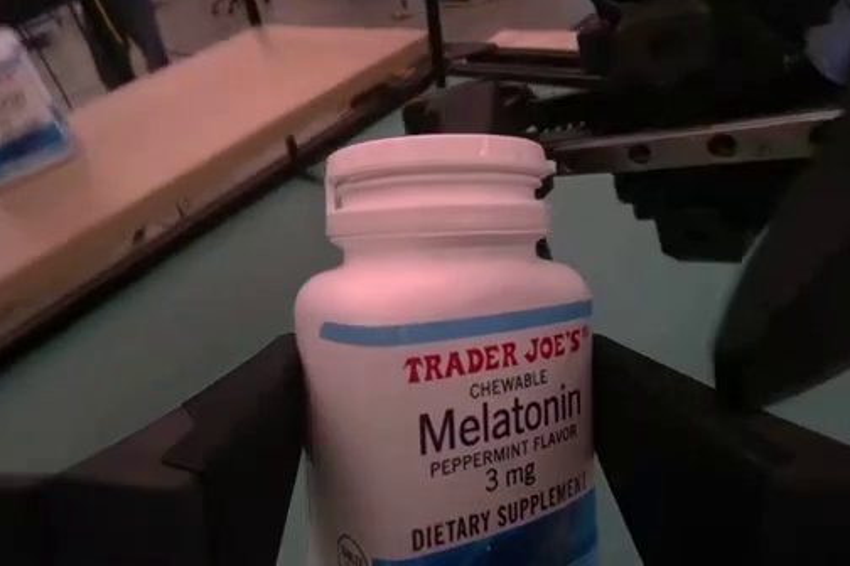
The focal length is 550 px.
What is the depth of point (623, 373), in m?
0.088
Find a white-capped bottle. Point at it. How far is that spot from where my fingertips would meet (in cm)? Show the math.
Where the fingertips would meet: at (446, 363), depth ≈ 11.0 cm
White-capped bottle: at (442, 324), depth ≈ 7.9 cm
Forward = object depth - fingertip depth = 7.9 - 11.0 = -3.1 cm
Right of the fingertips ≈ -0.3 cm
Down from the fingertips ≈ -1.1 cm
Total distance = √(forward² + right² + down²) = √((-3.1)² + (-0.3)² + (-1.1)²) = 3.3 cm
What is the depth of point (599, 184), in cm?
43.2
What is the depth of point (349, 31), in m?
0.395
